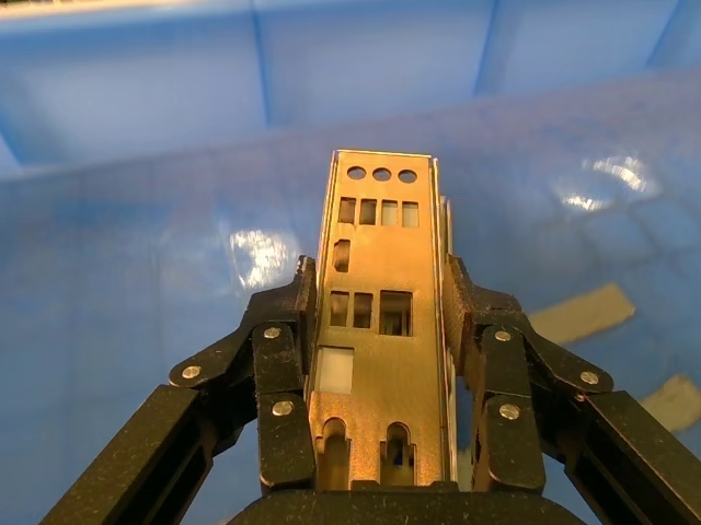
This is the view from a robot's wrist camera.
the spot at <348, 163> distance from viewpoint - 201 mm
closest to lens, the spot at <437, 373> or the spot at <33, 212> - The spot at <437, 373>
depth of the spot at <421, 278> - 168 mm
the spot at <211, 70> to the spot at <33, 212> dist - 108 mm
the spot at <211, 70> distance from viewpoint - 230 mm
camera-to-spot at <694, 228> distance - 224 mm
